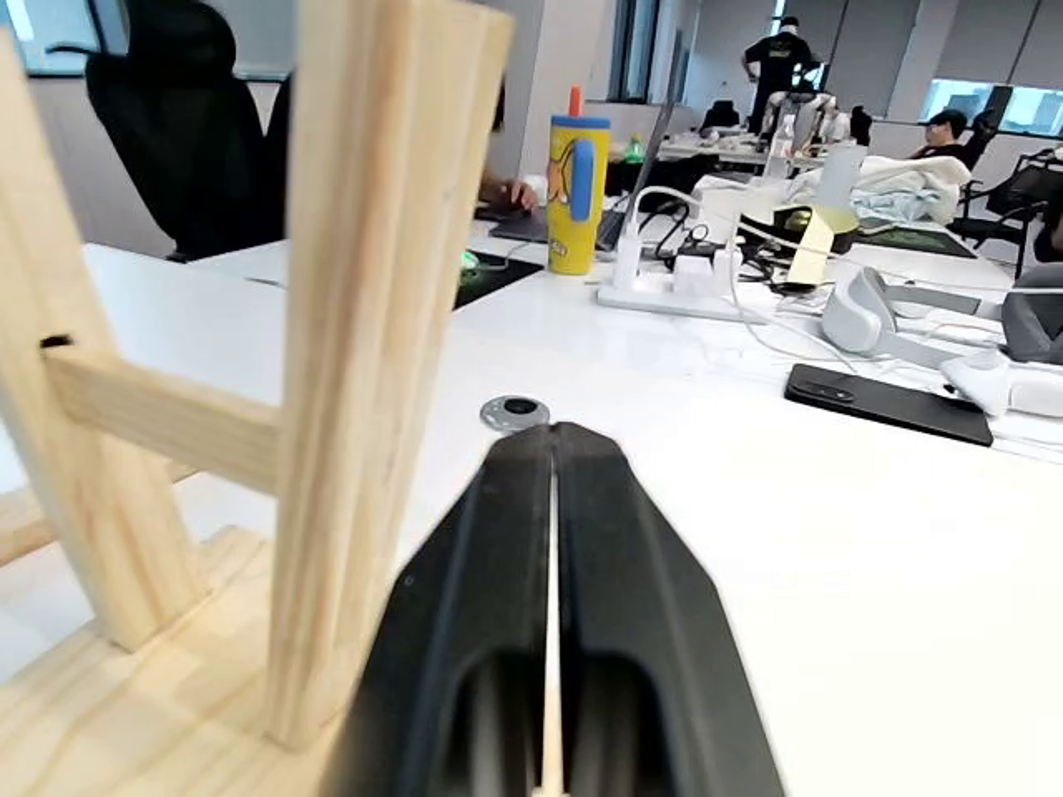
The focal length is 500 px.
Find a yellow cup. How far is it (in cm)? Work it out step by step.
Location: (577, 166)
Endpoints: (548, 193), (601, 197)
Apparent size = sqrt((601 - 548)**2 + (197 - 193)**2) = 53 px
Physical size ~ 7.3 cm
Distance = focal length * physical size / apparent size = 500 * 7.3 / 53 = 68.9 cm
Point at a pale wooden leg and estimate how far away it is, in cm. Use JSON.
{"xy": [102, 488], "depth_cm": 16.2}
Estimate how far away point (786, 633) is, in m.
0.229
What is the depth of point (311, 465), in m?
0.108
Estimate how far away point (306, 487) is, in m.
0.111
